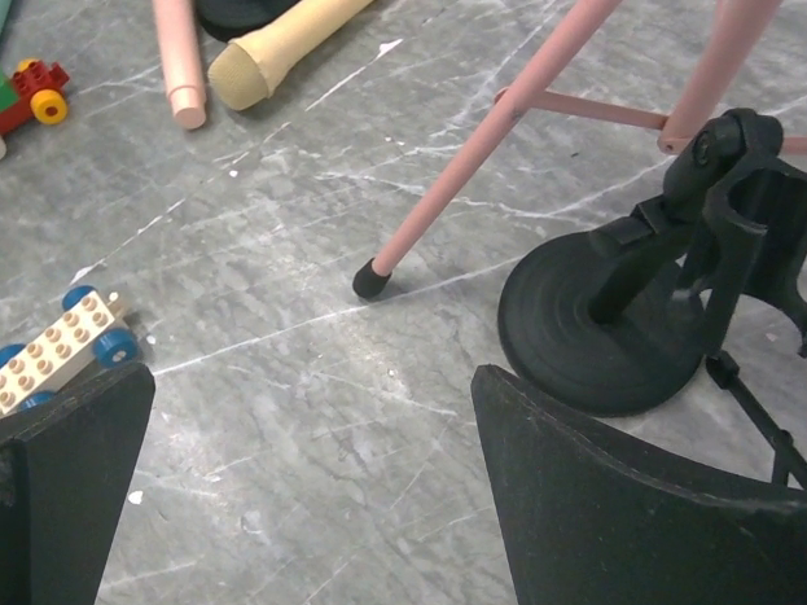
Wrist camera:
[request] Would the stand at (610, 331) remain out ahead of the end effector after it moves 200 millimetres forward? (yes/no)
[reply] no
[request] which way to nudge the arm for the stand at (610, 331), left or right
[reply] right
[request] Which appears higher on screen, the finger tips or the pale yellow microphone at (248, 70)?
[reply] the pale yellow microphone at (248, 70)
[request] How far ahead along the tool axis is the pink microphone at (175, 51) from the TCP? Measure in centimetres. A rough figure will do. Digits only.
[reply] 37
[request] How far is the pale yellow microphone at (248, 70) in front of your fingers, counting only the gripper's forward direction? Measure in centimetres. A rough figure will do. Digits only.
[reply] 33
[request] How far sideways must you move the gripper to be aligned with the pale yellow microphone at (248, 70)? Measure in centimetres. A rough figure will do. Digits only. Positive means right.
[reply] -6
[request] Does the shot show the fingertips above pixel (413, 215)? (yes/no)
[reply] no
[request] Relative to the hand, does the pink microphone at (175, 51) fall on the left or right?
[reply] left
